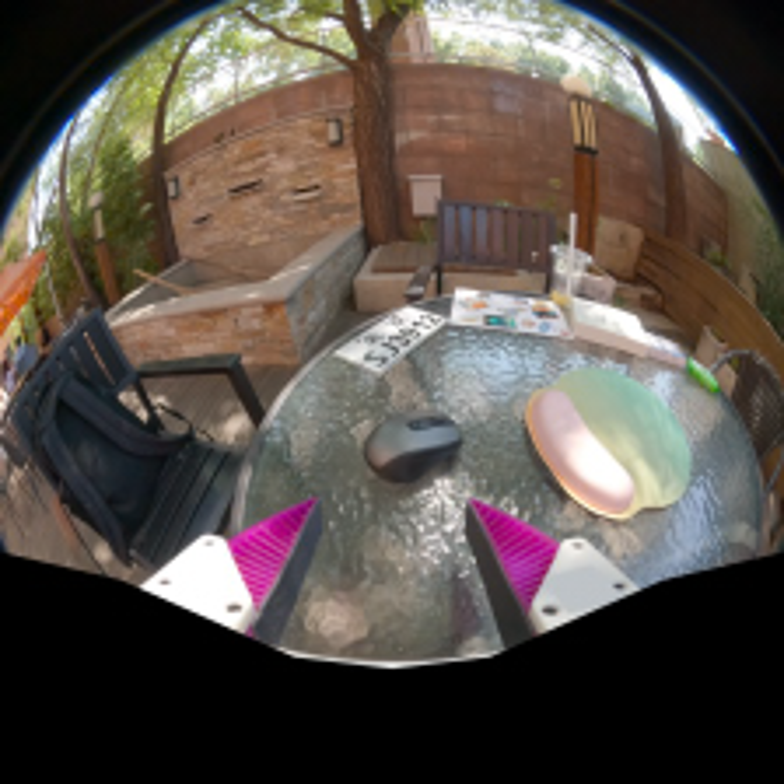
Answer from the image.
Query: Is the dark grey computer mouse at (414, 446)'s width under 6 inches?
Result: Yes
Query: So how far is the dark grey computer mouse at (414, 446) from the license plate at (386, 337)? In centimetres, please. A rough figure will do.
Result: 23
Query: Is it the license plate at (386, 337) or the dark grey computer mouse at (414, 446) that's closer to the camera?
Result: dark grey computer mouse
